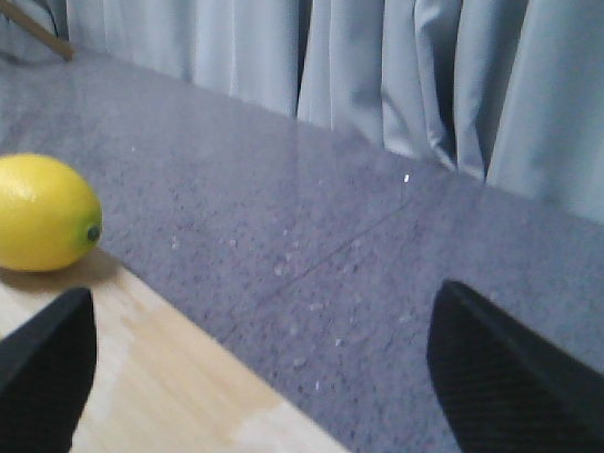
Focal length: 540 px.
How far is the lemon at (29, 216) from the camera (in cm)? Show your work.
Actual size ~ 6.5 cm
Edges: (29, 153), (29, 271)
Size in the image = 271 - 153 = 118 px
Distance from the camera = focal length * actual size / size in the image = 540 * 6.5 / 118 = 29.7 cm
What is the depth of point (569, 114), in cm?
46.1
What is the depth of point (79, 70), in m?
0.78
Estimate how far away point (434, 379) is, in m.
0.10
